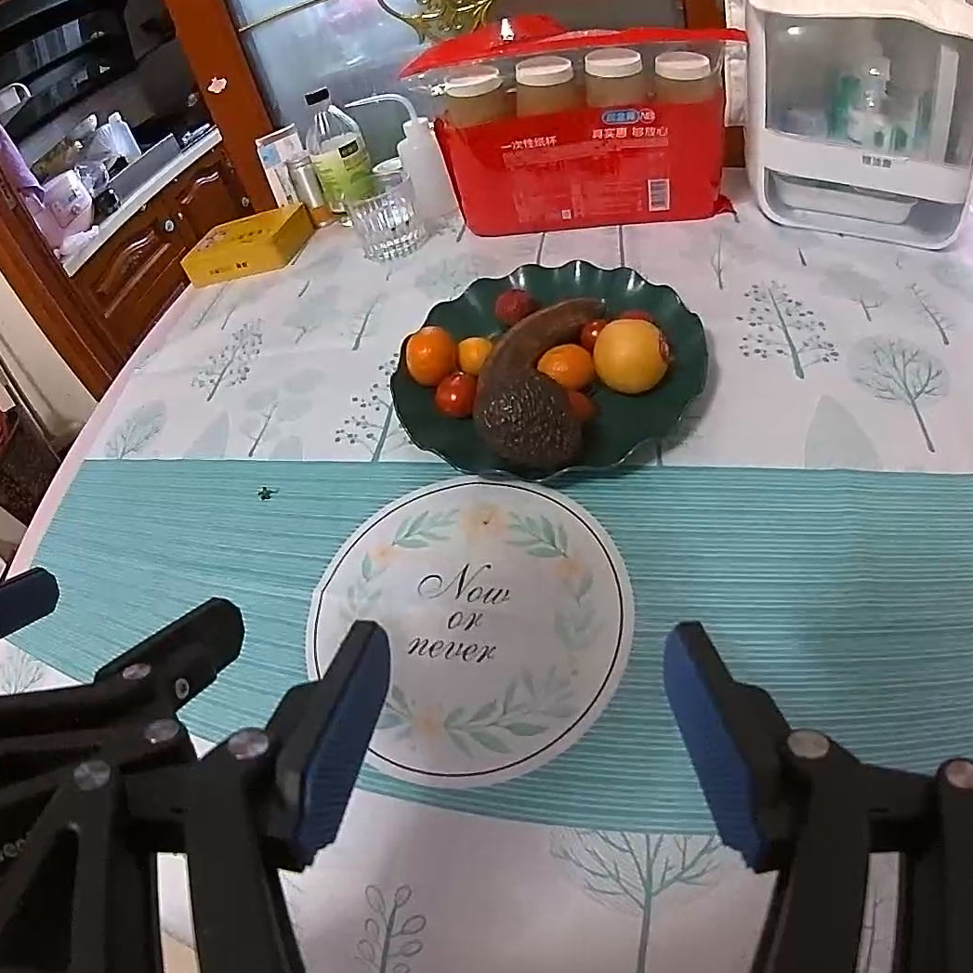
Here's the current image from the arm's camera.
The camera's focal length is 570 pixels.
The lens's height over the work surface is 303 millimeters.
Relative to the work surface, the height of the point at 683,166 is 70 millimeters.
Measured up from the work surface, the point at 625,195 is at 38 millimeters.
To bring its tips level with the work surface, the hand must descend 179 millimeters.
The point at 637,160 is 80 millimeters above the work surface.
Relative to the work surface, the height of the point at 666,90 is 154 millimeters.
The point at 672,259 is 0 millimeters above the work surface.
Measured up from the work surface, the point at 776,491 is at 0 millimeters.
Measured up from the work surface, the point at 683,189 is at 41 millimeters.
